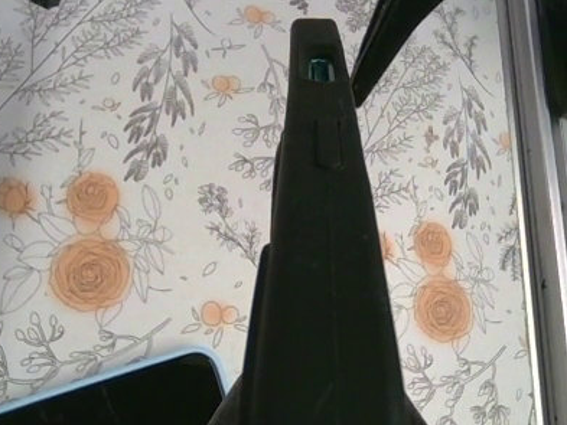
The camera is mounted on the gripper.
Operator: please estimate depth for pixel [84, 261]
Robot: Close to 323 millimetres.
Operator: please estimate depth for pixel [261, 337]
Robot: Close to 69 millimetres.
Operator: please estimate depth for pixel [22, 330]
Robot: Close to 305 millimetres.
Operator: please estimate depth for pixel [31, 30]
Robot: Close to 351 millimetres.
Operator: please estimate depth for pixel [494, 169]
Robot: Close to 420 millimetres.
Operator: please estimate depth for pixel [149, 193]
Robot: Close to 344 millimetres.
